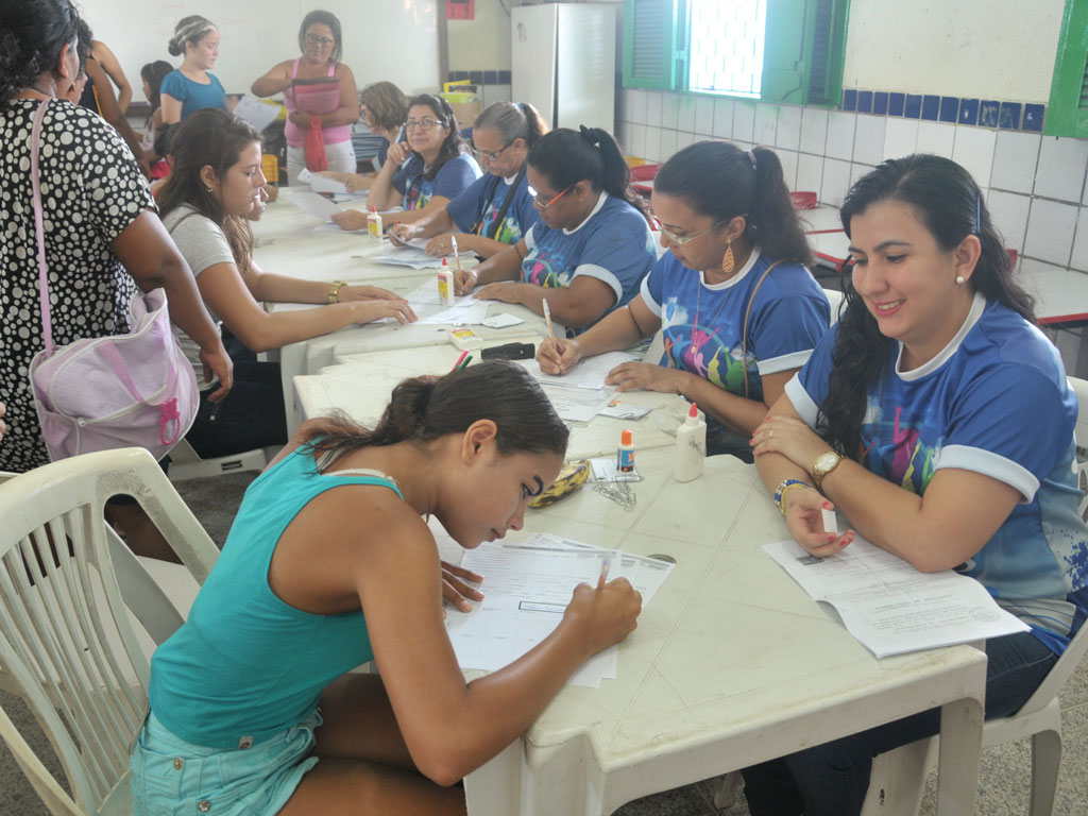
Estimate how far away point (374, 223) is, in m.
3.998
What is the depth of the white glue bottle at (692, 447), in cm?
169.2
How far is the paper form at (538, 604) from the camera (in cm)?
134.7
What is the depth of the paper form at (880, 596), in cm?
131.2
